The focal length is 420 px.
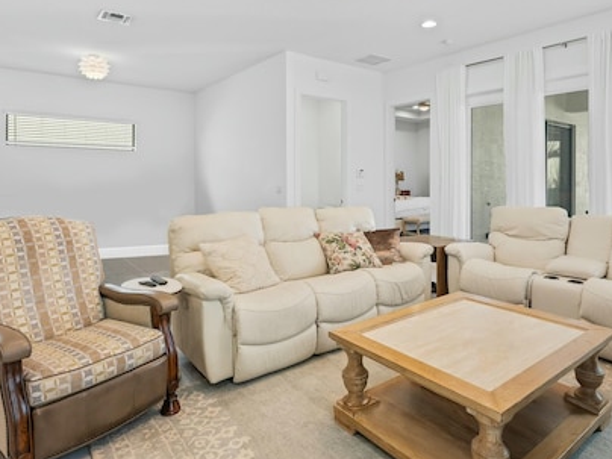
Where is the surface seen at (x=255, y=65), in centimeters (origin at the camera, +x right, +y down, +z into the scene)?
(-68, -227, 574)

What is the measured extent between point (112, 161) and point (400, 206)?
16.0 ft

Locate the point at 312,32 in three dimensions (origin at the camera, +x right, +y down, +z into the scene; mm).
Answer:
(85, -2131, 4420)

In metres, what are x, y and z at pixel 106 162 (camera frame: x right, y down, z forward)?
(-3.18, -1.10, 7.02)

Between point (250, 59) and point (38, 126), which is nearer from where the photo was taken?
point (250, 59)

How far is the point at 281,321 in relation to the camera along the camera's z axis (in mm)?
2680

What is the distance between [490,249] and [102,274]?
10.6 ft

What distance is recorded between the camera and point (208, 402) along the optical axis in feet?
8.12

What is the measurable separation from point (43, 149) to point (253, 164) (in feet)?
10.7

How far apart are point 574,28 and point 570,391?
3690mm

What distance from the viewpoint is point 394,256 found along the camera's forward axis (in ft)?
12.2

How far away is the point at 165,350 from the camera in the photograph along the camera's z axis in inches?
88.3

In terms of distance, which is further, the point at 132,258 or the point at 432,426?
the point at 132,258

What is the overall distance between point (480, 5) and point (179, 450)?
13.5 feet

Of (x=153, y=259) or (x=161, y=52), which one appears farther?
(x=153, y=259)

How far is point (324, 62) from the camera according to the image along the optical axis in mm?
5402

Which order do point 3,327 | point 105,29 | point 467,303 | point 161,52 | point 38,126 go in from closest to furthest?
point 3,327 < point 467,303 < point 105,29 < point 161,52 < point 38,126

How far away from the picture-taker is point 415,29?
14.1 feet

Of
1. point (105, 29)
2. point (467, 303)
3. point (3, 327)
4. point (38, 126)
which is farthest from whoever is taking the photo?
point (38, 126)

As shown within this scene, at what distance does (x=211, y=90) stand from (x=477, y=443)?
6658mm

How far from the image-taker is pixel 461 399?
1.52 meters

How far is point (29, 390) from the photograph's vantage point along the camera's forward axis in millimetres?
1778

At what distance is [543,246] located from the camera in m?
3.58
